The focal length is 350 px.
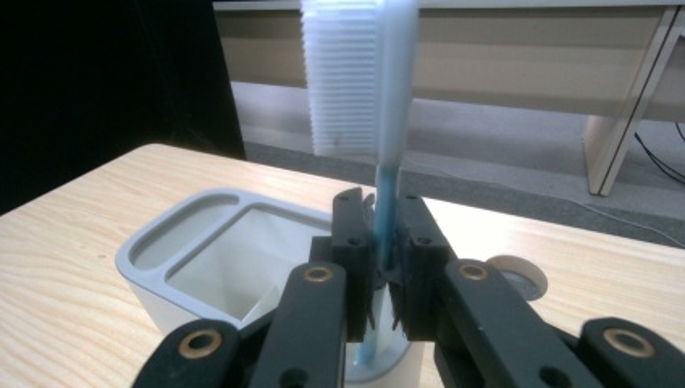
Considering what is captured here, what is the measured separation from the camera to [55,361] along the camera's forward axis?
0.827 ft

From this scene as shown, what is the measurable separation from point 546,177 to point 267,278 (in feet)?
5.45

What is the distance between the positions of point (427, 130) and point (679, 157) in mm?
1152

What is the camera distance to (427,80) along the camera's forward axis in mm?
1493

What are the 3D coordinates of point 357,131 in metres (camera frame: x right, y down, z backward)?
(0.003, -0.013, -0.075)

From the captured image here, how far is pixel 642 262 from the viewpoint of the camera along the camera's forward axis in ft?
0.94

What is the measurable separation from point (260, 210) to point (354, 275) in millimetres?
137

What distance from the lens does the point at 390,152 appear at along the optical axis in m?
0.08

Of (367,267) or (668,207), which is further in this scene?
(668,207)

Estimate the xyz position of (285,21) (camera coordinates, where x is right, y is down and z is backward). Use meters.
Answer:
(-0.257, -0.776, -1.581)

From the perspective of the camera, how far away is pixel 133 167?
19.56 inches

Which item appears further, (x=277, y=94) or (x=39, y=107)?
(x=277, y=94)

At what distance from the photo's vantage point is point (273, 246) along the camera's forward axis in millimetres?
218

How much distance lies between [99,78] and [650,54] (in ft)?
5.60

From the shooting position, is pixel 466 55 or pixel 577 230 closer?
pixel 577 230

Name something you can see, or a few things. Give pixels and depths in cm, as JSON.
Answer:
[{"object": "blue toothbrush", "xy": [386, 162], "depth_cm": 7.8}, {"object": "holder", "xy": [210, 267], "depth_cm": 19.2}]

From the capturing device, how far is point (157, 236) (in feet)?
0.62

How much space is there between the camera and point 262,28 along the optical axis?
1.65 m
